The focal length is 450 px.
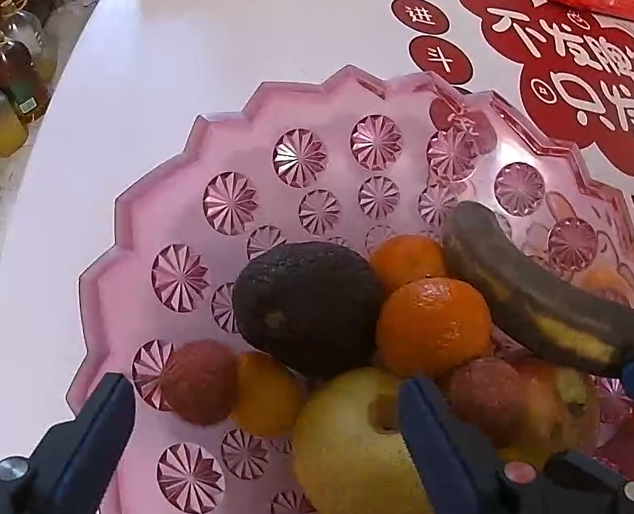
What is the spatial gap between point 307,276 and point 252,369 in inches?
1.67

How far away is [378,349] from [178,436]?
0.083m

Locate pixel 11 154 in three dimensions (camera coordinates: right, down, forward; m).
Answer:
(-0.922, -0.325, 1.101)

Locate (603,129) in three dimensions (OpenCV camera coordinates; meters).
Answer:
(0.264, -0.115, 0.331)

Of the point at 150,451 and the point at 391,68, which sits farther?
the point at 391,68

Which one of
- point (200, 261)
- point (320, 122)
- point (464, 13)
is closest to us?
point (200, 261)

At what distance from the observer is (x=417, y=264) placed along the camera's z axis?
0.203 meters

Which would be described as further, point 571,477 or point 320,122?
point 320,122

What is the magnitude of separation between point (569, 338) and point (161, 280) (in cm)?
16.0

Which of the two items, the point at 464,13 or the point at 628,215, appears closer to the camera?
the point at 628,215

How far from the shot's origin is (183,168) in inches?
7.34

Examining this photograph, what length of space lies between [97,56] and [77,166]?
11.9 centimetres

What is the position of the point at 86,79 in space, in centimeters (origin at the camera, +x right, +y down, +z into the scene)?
(-17.3, -13.9, 28.9)

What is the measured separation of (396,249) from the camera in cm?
20.8

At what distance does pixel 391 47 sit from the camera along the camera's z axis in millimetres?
335

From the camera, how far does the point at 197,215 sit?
0.191m

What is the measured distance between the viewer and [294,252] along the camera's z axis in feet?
0.530

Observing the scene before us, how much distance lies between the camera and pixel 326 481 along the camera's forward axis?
0.140 meters

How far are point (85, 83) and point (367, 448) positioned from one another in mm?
313

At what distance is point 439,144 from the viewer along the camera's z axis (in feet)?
0.754

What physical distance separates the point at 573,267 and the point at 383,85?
0.140 meters

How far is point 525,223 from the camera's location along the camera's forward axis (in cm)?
22.7

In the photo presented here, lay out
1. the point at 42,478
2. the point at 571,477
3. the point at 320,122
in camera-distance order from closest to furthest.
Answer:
the point at 42,478 < the point at 571,477 < the point at 320,122
